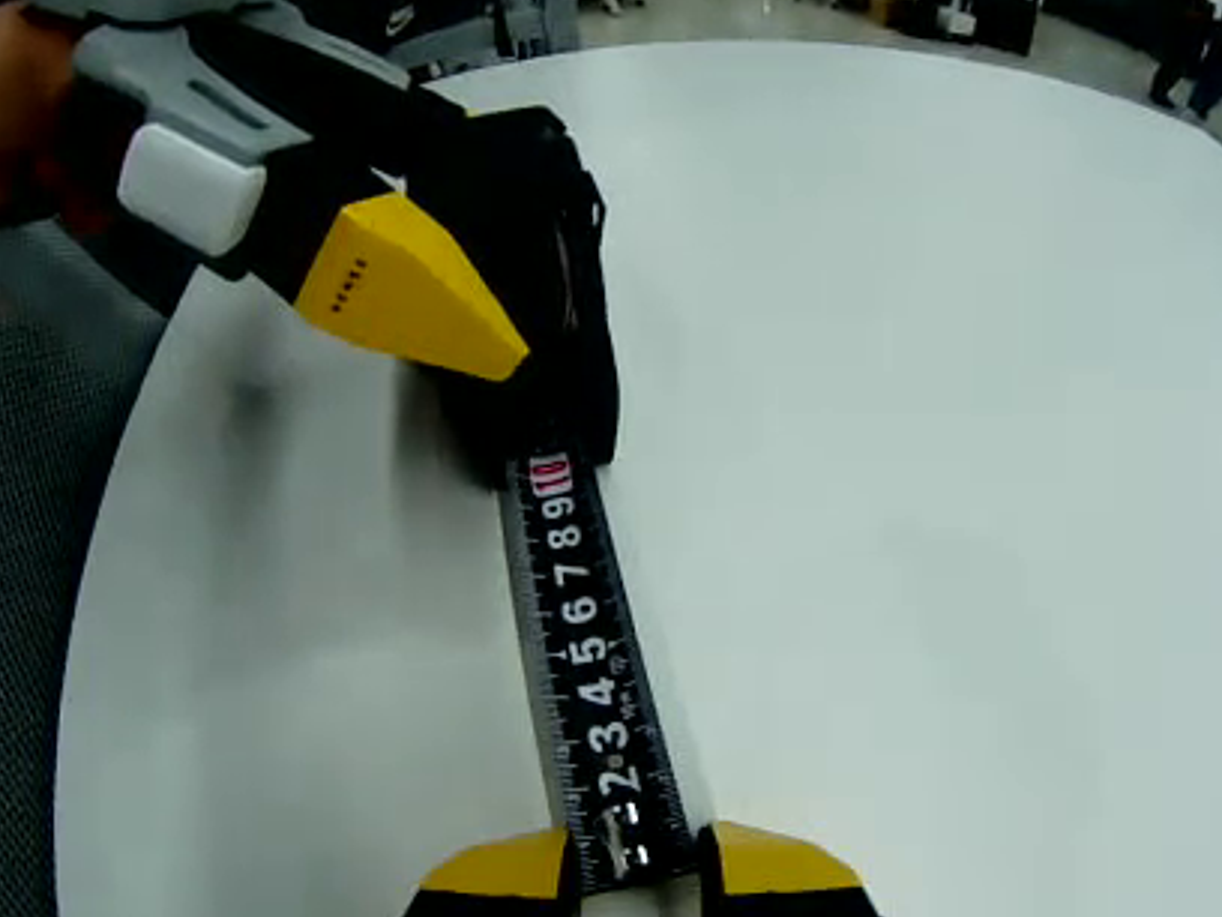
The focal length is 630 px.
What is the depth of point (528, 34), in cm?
73.5
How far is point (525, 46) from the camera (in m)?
0.755
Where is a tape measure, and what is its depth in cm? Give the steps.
Location: (597, 726)
Edge pixels: (527, 687), (640, 656)
Size in pixels = sqrt((640 - 527)**2 + (687 - 656)**2) = 117 px
Physical size ~ 2.6 cm
Depth = focal length * physical size / size in pixels = 630 * 2.6 / 117 = 14.0 cm
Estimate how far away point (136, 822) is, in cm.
12.1
